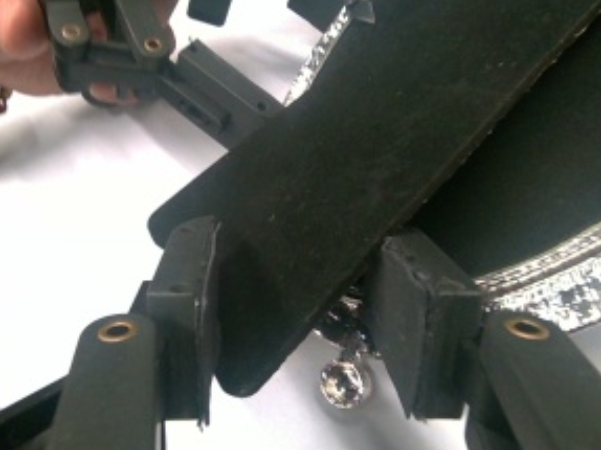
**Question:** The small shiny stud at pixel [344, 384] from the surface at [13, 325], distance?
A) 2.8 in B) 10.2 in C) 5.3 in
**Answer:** C

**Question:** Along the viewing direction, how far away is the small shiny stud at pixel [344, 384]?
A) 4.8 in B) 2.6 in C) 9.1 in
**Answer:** A

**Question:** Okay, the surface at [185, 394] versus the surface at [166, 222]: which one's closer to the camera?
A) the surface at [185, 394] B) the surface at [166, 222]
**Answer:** A

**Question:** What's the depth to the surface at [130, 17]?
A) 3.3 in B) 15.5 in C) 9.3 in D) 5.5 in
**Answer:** D

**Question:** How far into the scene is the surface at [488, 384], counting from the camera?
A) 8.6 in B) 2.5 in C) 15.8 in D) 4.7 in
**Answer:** B

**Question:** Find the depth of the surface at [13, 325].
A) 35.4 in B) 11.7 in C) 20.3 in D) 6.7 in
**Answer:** D

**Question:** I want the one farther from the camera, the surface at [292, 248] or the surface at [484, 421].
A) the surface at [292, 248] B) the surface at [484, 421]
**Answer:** A

